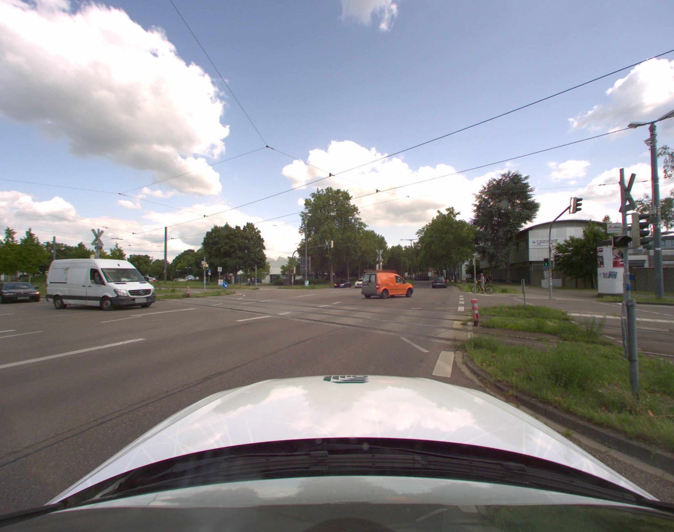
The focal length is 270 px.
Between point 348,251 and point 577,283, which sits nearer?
point 577,283

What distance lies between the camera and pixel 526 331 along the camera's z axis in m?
7.29

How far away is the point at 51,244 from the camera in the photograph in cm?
7450

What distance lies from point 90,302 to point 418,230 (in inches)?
2575

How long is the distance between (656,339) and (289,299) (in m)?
17.0

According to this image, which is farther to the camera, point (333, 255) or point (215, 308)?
point (333, 255)

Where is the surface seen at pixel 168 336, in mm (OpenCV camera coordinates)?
(-4255, 1767, 6939)

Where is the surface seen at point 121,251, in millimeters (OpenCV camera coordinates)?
(-31759, -2064, 41007)

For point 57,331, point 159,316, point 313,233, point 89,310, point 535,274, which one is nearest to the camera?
point 57,331

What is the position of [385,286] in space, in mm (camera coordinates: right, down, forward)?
(3258, 1391, 18237)

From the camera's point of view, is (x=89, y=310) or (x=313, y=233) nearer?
(x=89, y=310)

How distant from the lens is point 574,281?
33.1 meters

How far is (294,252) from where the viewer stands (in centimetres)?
3781

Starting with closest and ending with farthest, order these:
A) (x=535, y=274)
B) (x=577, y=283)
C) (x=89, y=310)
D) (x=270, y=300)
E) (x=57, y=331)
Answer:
(x=57, y=331)
(x=89, y=310)
(x=270, y=300)
(x=577, y=283)
(x=535, y=274)

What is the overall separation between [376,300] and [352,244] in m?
29.9

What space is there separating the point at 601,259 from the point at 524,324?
19.2 m

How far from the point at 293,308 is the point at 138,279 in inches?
338

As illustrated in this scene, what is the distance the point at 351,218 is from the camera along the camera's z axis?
167 feet

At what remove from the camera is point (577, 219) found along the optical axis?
127ft

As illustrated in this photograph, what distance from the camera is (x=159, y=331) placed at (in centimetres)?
766

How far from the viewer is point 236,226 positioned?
54.3m

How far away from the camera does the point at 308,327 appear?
26.2 ft

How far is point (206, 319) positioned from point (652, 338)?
12532 millimetres
